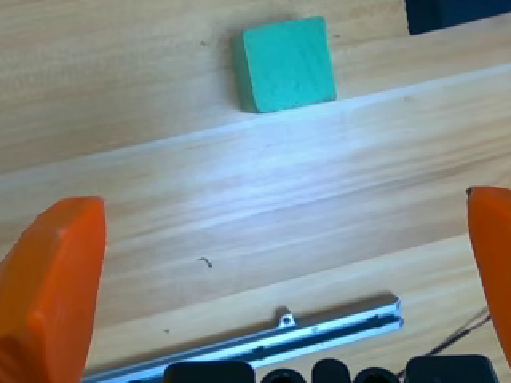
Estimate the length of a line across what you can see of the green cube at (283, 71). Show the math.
Actual span: about 3.9 cm
Edge pixels: (276, 25), (289, 107)
Apparent span = sqrt((289 - 276)^2 + (107 - 25)^2) = 83 px
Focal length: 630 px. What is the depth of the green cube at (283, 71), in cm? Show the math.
Distance from the camera = focal length * actual span / apparent span = 630 * 3.9 / 83 = 29.6 cm
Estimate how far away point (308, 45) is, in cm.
29.6
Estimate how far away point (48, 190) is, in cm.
32.3
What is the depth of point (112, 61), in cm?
32.1
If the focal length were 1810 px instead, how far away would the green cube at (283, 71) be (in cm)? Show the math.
Distance from the camera = focal length * actual span / apparent span = 1810 * 3.9 / 83 = 85.0 cm
